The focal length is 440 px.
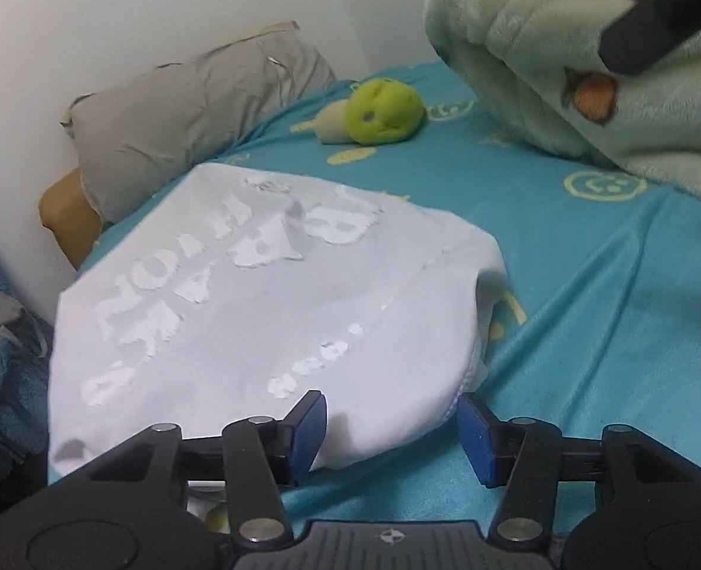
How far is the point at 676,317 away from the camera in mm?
169

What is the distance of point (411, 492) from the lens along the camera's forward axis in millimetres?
157

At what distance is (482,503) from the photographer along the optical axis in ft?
0.473

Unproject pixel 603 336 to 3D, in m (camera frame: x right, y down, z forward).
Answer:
(0.119, 0.024, 0.182)

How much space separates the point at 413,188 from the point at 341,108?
0.292 m

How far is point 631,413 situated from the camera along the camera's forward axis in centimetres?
14.7

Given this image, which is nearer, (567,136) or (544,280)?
(544,280)

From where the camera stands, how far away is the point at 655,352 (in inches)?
6.37

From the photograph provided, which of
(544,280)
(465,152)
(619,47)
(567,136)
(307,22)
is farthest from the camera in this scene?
(307,22)

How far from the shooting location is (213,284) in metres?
0.245

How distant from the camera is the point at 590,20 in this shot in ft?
0.801

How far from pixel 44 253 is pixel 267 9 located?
933 mm

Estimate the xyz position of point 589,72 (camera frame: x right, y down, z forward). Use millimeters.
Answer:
(188, -174, 286)

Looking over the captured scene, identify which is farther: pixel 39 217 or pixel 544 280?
pixel 39 217

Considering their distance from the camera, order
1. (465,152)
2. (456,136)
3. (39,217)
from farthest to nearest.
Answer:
(39,217), (456,136), (465,152)

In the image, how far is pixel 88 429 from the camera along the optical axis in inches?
7.23

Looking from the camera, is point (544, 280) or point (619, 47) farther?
point (544, 280)

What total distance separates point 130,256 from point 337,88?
2.717 feet

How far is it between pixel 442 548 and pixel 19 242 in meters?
1.274

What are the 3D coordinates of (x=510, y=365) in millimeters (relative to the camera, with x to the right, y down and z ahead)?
(75, 38, 196)

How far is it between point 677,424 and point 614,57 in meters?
0.139

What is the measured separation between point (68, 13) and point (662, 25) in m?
1.300

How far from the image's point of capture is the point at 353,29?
126.4 centimetres
